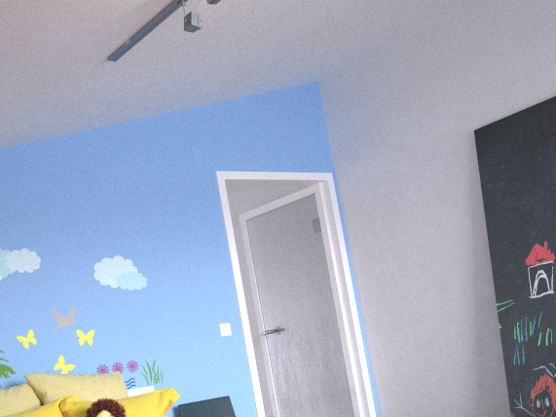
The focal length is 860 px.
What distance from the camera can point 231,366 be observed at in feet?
17.7

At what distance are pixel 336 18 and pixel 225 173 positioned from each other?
4.57 ft

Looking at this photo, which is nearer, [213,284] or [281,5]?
[281,5]

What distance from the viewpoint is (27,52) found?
3.43 m

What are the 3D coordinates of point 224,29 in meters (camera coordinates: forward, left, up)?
(4.18, 0.25, 0.83)

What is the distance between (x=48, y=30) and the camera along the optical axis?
3283 mm

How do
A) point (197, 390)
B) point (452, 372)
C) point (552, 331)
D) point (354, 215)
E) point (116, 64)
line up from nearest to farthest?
point (116, 64)
point (552, 331)
point (197, 390)
point (452, 372)
point (354, 215)

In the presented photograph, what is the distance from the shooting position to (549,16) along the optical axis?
5.04 m

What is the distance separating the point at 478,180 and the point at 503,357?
3.63 feet

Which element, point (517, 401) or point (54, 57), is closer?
point (54, 57)

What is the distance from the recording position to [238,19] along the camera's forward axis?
4.11 meters

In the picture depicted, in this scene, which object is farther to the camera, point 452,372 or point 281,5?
point 452,372

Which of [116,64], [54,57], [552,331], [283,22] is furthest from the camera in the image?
[552,331]

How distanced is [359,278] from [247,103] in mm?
1457

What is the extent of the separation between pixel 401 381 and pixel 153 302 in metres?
1.87

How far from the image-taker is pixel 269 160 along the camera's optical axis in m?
6.04

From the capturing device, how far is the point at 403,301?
19.3 ft

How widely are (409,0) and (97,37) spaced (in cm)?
212

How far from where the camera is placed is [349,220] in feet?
20.6

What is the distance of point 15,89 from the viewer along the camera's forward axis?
3.85 m

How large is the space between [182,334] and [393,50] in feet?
7.80

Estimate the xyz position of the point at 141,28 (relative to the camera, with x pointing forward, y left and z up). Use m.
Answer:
(3.68, 0.56, 0.73)

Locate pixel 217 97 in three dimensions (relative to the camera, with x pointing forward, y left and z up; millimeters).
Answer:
(5732, 393, 709)
